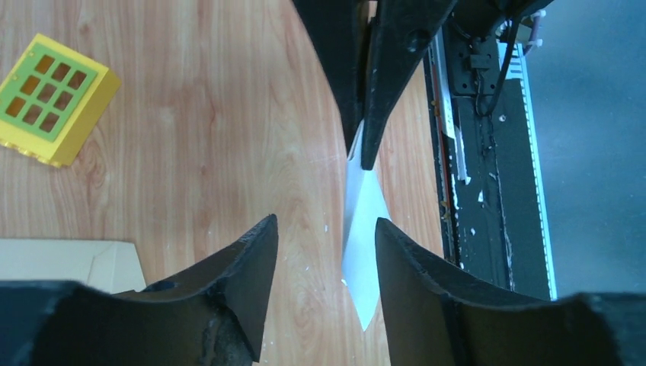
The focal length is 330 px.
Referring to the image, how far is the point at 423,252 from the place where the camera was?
102 millimetres

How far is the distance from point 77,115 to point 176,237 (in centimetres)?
13.9

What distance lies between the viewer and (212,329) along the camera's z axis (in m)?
0.06

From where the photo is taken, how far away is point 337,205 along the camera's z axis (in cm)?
36.2

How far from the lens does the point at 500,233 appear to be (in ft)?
1.31

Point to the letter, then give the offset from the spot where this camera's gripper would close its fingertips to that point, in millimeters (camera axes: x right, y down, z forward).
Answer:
(364, 221), offset (21, 2, 28)

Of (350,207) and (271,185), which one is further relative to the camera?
(271,185)

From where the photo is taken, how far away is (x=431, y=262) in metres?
0.09

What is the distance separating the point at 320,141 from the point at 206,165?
0.12 metres

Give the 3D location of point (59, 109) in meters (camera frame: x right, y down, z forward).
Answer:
(-0.235, -0.067, 0.284)

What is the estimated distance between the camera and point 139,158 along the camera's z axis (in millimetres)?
325

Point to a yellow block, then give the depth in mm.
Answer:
(53, 99), 283 mm

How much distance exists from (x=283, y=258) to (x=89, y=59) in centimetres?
26.0

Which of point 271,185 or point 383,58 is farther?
point 271,185

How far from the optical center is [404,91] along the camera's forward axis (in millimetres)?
396

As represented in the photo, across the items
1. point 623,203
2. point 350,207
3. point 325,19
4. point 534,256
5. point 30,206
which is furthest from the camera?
point 623,203

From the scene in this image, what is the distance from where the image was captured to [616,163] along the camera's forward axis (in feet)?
1.48

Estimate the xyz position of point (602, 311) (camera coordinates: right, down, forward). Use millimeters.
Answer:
(27, 12, 32)

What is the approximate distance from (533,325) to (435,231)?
0.36 m
